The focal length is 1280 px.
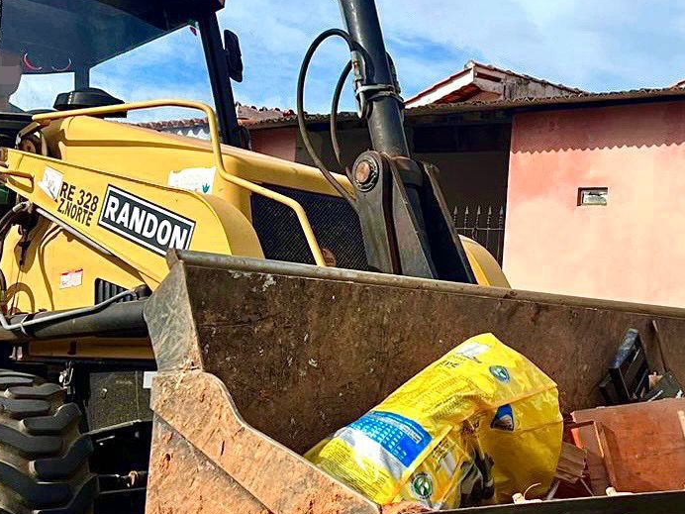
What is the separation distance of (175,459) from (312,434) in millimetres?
543

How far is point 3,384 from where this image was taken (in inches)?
173

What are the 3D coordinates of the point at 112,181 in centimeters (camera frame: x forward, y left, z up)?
(494, 85, 28)

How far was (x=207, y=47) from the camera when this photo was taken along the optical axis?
254 inches

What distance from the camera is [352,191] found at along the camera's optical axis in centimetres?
508

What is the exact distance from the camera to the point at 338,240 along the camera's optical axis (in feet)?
16.4

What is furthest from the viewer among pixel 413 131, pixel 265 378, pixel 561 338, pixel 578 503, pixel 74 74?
pixel 413 131

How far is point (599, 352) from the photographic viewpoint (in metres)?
4.60

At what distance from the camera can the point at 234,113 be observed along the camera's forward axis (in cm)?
642

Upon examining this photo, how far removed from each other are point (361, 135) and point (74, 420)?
1169 centimetres

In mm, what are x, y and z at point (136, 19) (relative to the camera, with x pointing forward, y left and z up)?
(6247, 968, 1126)

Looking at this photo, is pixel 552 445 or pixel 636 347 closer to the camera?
pixel 552 445

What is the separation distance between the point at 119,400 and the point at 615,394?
180 centimetres

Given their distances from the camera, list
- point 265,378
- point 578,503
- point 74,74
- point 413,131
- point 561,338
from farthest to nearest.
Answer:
point 413,131, point 74,74, point 561,338, point 265,378, point 578,503

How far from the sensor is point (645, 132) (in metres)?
12.4

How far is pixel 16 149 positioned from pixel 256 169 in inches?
47.0

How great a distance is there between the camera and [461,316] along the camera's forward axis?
4.14 m

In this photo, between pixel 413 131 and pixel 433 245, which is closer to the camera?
pixel 433 245

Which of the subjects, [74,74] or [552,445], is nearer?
[552,445]

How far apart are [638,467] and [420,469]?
0.97 metres

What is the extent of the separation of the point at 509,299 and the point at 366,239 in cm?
66

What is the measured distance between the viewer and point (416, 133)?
51.4ft

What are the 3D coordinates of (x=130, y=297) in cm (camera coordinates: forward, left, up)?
(455, 73, -14)
